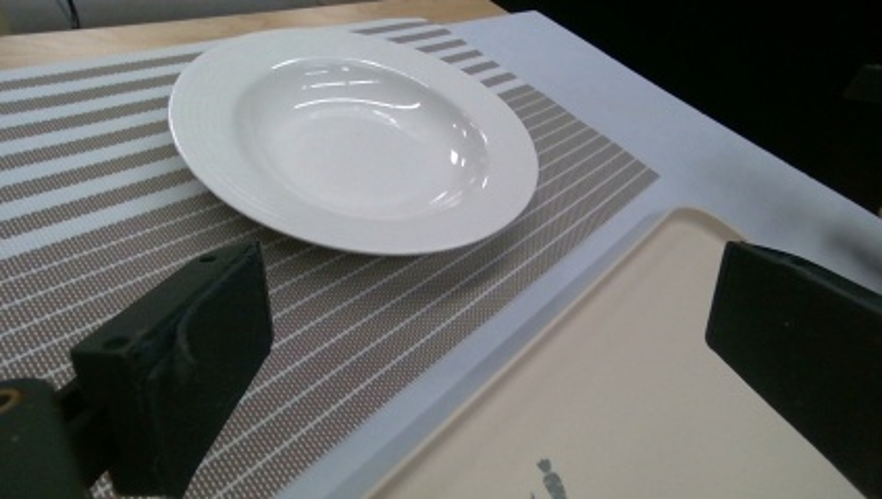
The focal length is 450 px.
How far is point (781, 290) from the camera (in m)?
0.078
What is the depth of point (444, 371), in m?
0.213
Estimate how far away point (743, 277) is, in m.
0.085
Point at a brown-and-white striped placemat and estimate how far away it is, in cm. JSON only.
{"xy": [111, 215], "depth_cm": 22.0}
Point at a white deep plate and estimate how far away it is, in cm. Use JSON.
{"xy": [348, 140], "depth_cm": 29.7}
